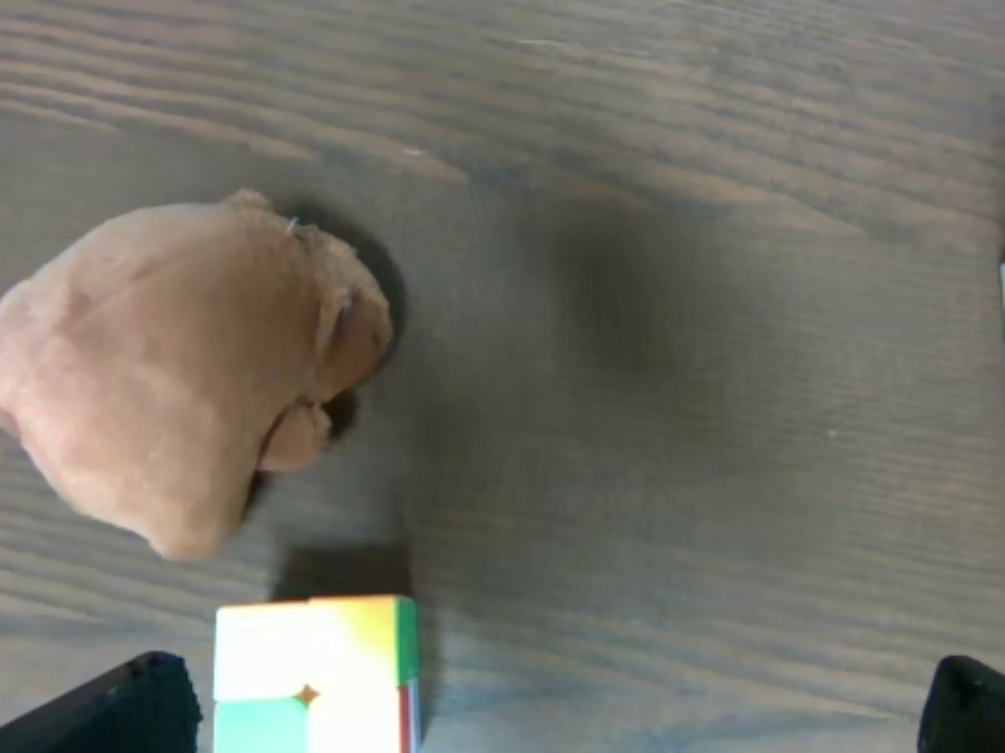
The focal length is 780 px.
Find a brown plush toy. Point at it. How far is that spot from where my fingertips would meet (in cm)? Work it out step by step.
Where the fingertips would meet: pixel (540, 697), depth ≈ 9.5 cm
Brown plush toy: pixel (165, 355), depth ≈ 19.3 cm
Forward = object depth - fingertip depth = 19.3 - 9.5 = 9.8 cm
Right of the fingertips ≈ -9.6 cm
Down from the fingertips ≈ -5.1 cm
Straight-line distance = sqrt(forward^2 + right^2 + down^2) = sqrt(9.8^2 + (-9.6)^2 + (-5.1)^2) = 14.6 cm
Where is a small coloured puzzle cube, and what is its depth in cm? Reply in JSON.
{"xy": [317, 675], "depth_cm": 20.5}
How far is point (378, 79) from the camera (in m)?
0.309
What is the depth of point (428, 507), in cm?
27.0
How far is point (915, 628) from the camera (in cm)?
27.0
